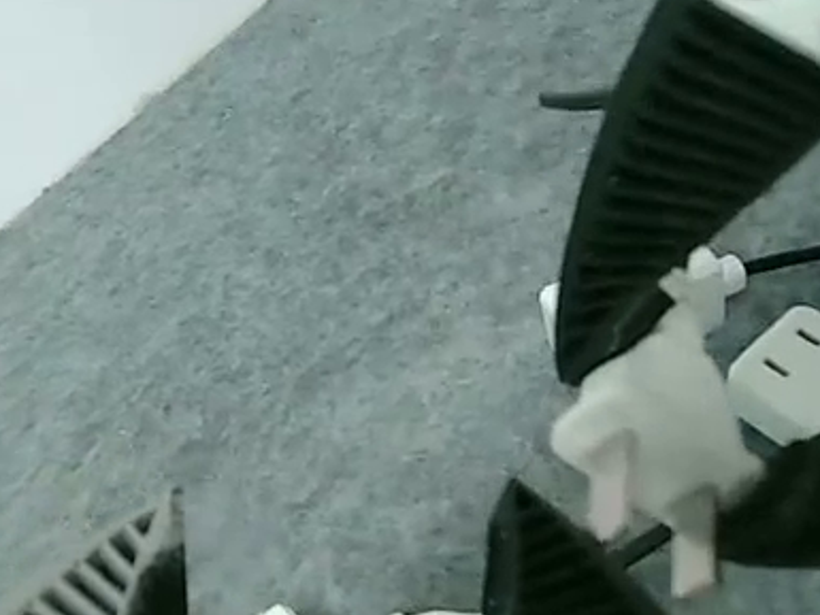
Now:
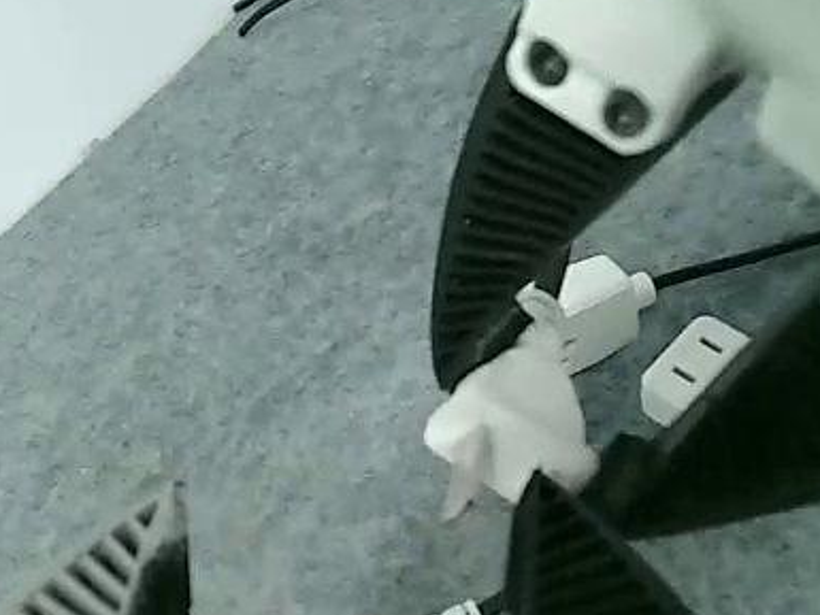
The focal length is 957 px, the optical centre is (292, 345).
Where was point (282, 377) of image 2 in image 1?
[332, 347]
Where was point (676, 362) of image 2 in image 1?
[767, 355]
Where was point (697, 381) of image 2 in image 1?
[793, 376]
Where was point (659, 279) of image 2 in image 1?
[750, 264]
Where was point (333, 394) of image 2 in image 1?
[385, 368]
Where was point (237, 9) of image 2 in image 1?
out of view
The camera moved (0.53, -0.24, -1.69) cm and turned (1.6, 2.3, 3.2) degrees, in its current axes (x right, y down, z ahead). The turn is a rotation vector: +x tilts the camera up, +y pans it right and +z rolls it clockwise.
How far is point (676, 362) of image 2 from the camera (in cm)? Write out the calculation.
In image 1: (767, 355)
Lens distortion: small
Without the rotation = (767, 355) rotated by (-1.6, -2.3, -3.2) degrees = (721, 356)
Parallax in x = 721 − 676 = 45 px
Pixels from centre = 721 − 292 = 429 px
Depth = (focal length × move right − pixels from centre × move ahead) ÷ parallax = (957 × 0.53 − 429 × (-1.69)) ÷ 45 = (507.21 − (-725.01)) ÷ 45 = 1232.22 ÷ 45 = 27.4 cm
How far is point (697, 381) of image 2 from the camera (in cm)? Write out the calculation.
In image 1: (793, 376)
Lens distortion: small
Without the rotation = (793, 376) rotated by (-1.6, -2.3, -3.2) degrees = (747, 375)
Parallax in x = 747 − 697 = 50 px
Pixels from centre = 747 − 292 = 455 px
Depth = (focal length × move right − pixels from centre × move ahead) ÷ parallax = (957 × 0.53 − 455 × (-1.69)) ÷ 50 = (507.21 − (-768.95)) ÷ 50 = 1276.16 ÷ 50 = 25.5 cm
